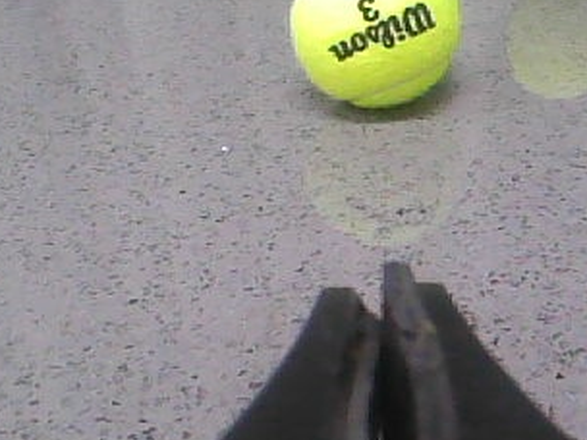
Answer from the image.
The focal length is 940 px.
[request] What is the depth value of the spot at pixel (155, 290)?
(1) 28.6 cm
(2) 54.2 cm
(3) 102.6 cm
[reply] 1
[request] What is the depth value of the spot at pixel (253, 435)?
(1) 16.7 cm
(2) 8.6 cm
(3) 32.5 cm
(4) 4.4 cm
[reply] 2
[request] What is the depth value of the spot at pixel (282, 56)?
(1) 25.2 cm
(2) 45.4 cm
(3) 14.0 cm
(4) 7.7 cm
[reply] 2
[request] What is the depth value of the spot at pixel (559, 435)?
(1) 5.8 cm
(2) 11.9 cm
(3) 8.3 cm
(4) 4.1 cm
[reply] 3
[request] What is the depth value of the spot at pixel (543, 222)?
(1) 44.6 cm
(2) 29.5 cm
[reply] 2
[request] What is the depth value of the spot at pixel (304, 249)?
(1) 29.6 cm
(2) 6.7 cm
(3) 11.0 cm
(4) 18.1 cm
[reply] 1
